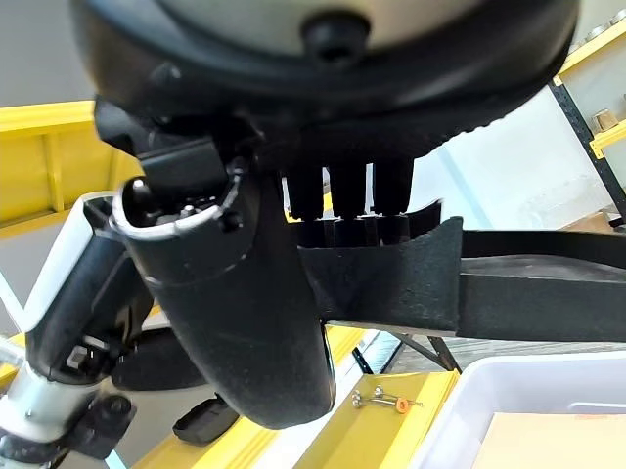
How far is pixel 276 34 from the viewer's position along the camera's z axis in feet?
0.142

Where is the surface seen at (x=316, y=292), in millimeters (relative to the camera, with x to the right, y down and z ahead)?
(1, 16, 91)

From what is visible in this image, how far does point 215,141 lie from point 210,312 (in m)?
0.036

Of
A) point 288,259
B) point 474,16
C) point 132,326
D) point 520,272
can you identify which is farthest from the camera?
point 132,326

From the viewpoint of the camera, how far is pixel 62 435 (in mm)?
188

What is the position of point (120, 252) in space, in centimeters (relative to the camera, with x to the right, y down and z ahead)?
(-10.2, 0.5, 15.9)

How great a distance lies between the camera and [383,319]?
8.8 cm

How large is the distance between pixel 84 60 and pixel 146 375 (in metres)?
0.178

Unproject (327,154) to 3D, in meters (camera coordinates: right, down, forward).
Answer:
(0.004, -0.020, 0.067)

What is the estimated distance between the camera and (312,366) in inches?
3.02

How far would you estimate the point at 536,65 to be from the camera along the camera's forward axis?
0.166 ft

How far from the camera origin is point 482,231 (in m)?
0.144

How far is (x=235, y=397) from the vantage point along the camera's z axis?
0.246ft

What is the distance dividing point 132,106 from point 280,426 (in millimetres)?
86

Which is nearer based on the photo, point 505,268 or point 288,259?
point 288,259

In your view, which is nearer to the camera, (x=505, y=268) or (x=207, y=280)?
(x=207, y=280)

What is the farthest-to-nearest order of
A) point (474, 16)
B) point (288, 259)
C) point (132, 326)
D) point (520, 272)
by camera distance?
point (132, 326), point (520, 272), point (288, 259), point (474, 16)

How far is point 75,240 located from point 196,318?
135mm

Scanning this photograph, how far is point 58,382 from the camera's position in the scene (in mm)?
173

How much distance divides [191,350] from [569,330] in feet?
0.339

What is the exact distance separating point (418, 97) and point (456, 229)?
0.045m

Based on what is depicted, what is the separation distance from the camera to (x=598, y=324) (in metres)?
0.083

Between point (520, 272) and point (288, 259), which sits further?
point (520, 272)
